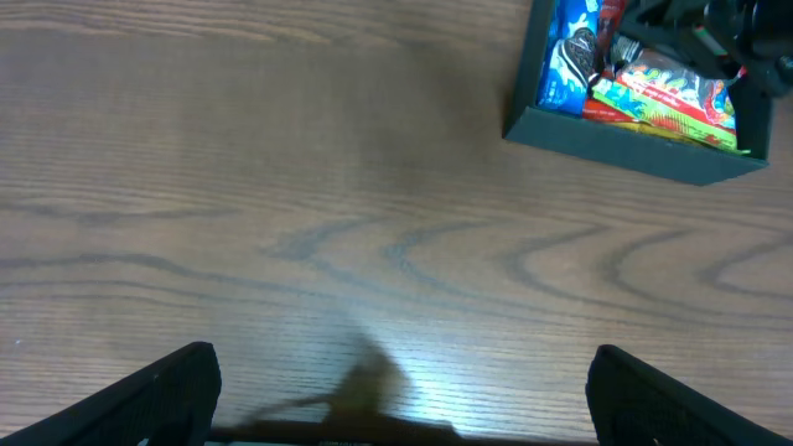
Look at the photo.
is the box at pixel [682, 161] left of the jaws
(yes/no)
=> No
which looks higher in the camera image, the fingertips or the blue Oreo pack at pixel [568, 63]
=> In the camera image, the blue Oreo pack at pixel [568, 63] appears higher than the fingertips.
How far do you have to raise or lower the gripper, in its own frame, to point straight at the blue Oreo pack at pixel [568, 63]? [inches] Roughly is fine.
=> It's 2 inches up in the gripper's frame.
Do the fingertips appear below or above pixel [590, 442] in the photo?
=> In the photo, the fingertips are above pixel [590, 442].
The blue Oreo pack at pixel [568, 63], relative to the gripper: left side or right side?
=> Right, no doubt.
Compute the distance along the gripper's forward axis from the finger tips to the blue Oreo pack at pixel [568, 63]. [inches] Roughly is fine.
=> Still 11 inches.
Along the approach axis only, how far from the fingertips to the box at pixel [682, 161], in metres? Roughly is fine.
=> About 0.27 metres.
